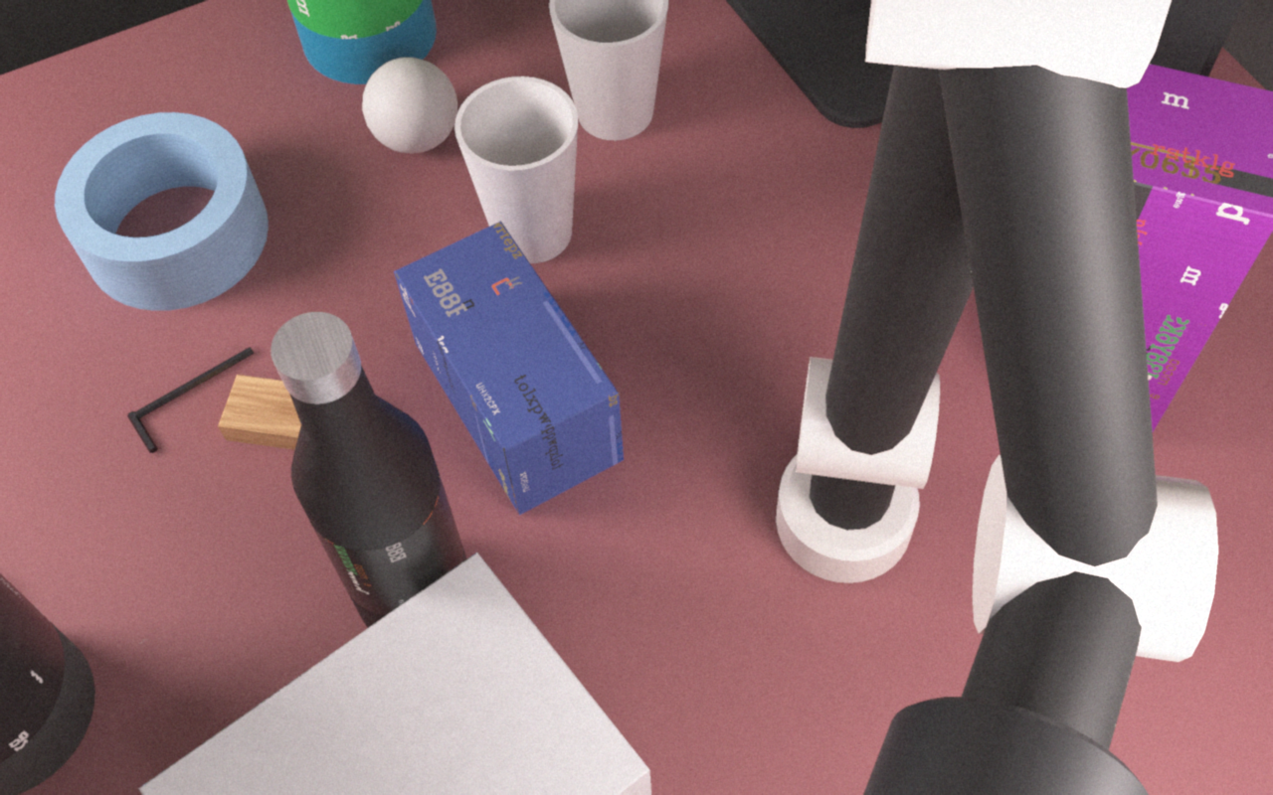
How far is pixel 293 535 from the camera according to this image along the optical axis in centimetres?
73.1

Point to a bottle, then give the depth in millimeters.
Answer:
[363, 471], 561 millimeters

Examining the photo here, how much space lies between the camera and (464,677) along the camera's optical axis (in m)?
0.609

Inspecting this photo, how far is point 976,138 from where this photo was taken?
316 millimetres

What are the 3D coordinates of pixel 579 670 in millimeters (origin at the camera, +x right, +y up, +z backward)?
(-28, -135, -688)

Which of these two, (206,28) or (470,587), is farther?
(206,28)

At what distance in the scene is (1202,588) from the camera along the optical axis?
0.382 meters

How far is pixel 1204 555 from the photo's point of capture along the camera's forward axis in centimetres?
38.3

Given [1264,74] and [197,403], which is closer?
[197,403]

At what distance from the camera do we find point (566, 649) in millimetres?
694

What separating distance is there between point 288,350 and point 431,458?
0.100 meters

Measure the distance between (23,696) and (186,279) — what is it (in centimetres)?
26.2

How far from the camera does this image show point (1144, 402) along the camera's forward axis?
1.193ft

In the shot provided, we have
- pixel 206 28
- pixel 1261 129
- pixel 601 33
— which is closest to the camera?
pixel 1261 129

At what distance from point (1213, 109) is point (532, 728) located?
0.398 metres

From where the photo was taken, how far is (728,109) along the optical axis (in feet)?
2.862

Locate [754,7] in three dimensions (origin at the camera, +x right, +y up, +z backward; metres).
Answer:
(0.076, 0.253, -0.903)

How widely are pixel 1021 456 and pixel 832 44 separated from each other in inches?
22.31
